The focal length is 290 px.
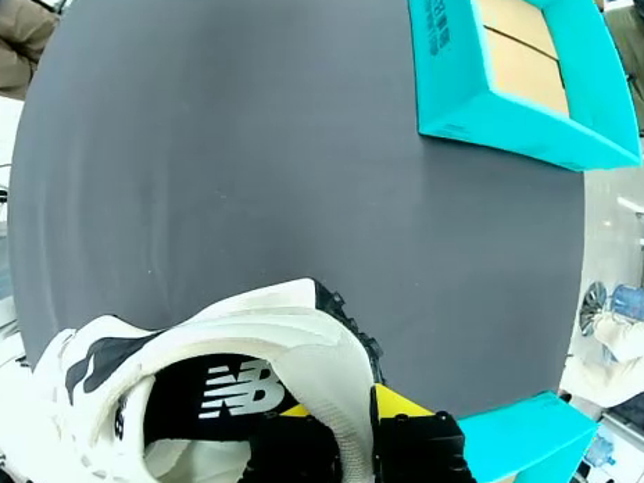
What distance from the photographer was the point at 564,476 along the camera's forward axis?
0.794 ft

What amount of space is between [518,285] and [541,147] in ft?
0.634

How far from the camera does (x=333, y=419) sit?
0.256 feet

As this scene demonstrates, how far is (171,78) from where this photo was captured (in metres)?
0.287

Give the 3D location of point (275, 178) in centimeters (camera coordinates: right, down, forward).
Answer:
(-5.0, -6.8, 30.4)

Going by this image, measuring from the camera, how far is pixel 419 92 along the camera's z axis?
0.301 meters

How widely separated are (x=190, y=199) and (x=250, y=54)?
18.5 cm

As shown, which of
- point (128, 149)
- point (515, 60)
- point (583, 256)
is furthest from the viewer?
point (583, 256)

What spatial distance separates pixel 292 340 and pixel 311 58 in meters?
0.324

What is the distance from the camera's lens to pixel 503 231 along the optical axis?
32.9 centimetres

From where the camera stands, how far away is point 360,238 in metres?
0.315

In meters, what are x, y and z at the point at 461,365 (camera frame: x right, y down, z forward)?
(0.187, 0.166, 0.335)

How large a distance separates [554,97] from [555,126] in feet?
0.755

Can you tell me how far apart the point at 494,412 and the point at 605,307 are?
6.244 feet

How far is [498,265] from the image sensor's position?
1.086ft

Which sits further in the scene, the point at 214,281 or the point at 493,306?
the point at 493,306

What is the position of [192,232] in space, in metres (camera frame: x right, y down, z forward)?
(-0.143, -0.013, 0.300)

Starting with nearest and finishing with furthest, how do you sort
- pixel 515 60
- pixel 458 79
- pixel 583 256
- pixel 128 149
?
pixel 458 79
pixel 128 149
pixel 515 60
pixel 583 256

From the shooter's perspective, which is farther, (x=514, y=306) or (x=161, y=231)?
(x=514, y=306)

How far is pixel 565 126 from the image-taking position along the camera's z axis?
0.192 m

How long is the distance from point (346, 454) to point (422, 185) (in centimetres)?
29.7

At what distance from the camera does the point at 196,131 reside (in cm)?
29.4
